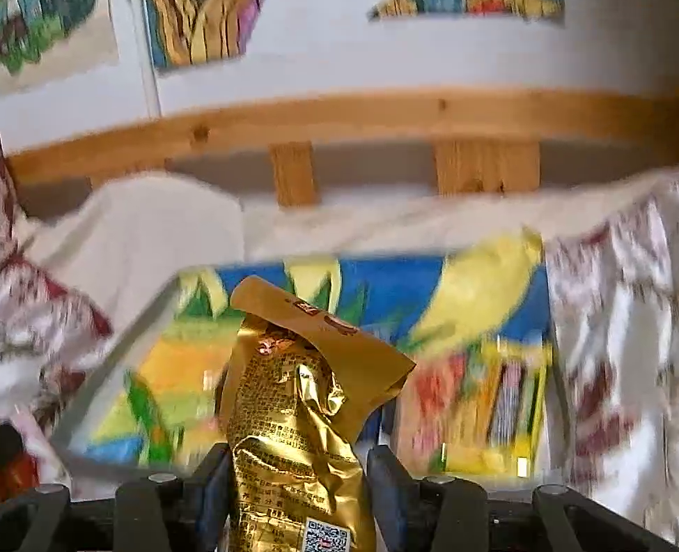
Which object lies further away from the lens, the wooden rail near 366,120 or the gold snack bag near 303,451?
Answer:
The wooden rail is further.
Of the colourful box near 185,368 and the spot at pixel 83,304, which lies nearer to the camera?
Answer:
Should be the colourful box near 185,368.
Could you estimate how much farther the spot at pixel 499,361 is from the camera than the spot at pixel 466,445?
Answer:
Around 5.4 cm deeper.
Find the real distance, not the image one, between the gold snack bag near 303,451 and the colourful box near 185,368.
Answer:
That's roughly 33.4 cm.
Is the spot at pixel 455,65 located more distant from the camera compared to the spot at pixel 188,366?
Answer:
Yes
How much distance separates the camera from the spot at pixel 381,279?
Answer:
47.5 cm from the camera.
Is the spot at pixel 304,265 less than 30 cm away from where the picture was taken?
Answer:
No
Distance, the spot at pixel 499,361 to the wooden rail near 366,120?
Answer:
approx 34.5 cm
